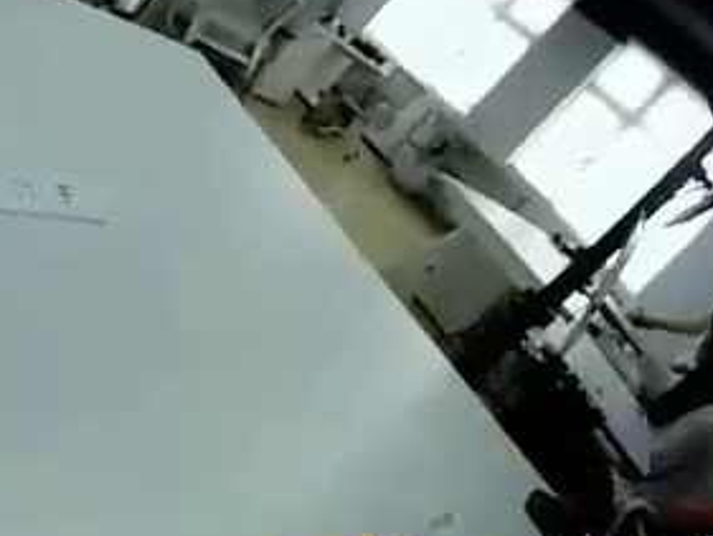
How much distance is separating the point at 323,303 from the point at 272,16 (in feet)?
9.110

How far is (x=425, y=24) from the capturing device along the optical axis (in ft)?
17.189

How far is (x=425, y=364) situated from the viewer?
2.255 ft

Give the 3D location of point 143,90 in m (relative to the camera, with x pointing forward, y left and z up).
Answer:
(0.720, 0.316, 0.262)

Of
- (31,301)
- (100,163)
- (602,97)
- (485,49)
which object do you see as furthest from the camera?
(485,49)

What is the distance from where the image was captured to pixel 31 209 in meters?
0.385

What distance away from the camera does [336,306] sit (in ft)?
2.106

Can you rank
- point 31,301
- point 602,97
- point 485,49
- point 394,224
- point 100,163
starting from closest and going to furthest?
point 31,301 < point 100,163 < point 394,224 < point 602,97 < point 485,49

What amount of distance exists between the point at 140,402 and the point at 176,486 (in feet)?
0.210

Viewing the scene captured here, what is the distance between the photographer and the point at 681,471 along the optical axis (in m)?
1.316

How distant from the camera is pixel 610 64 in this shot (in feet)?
14.500

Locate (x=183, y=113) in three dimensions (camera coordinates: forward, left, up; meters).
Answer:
(0.760, 0.261, 0.233)

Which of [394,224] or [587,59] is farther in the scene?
[587,59]

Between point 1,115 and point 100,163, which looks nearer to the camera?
point 1,115

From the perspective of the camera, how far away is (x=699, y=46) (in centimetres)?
347.1

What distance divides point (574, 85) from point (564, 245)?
5.415ft

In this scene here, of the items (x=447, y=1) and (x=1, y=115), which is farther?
(x=447, y=1)

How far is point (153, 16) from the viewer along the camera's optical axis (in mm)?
3089

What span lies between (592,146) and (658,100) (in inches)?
31.54

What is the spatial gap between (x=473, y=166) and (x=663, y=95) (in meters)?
1.961

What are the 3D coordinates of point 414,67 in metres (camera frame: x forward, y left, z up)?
(5.243, -0.576, 2.063)

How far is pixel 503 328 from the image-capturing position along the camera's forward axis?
97.7 centimetres

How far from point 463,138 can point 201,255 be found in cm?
468.6
